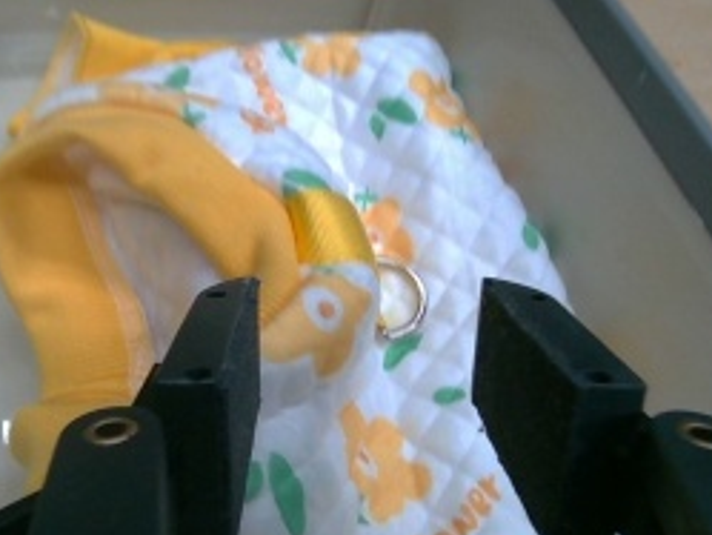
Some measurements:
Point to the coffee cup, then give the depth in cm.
I can't see the coffee cup here.
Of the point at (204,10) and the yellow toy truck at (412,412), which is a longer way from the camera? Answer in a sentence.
There isn't a yellow toy truck in this view.
